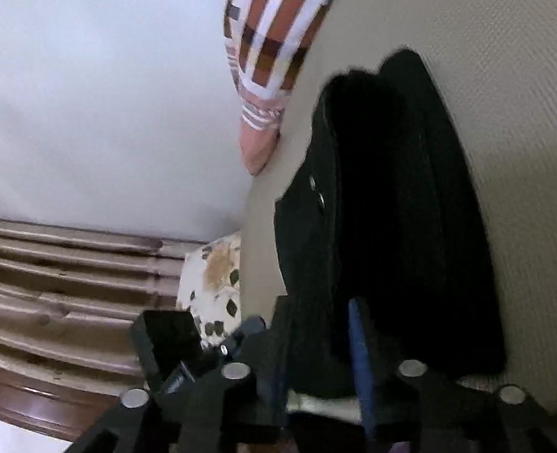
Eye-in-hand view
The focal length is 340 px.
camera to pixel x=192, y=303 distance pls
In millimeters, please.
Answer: 1154 millimeters
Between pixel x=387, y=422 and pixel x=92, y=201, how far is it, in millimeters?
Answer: 1429 millimeters
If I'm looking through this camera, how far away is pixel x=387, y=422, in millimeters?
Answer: 67 millimeters
